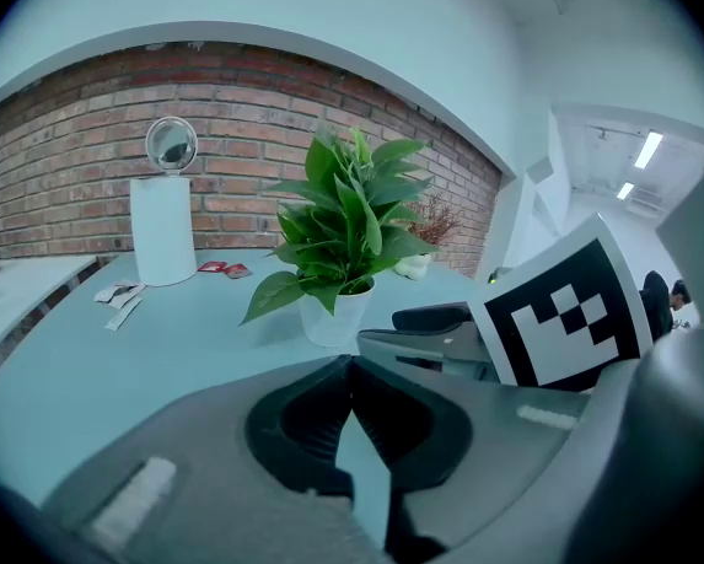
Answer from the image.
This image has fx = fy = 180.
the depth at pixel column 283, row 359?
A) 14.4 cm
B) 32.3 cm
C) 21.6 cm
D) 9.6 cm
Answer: C
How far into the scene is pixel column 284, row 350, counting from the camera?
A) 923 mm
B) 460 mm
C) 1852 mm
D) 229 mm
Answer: D
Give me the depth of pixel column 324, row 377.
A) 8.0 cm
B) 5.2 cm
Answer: A
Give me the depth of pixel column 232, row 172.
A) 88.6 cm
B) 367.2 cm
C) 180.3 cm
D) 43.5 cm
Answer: D
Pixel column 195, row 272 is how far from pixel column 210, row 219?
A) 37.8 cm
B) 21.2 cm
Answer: B
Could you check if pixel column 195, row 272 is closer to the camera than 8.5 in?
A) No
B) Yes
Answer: A
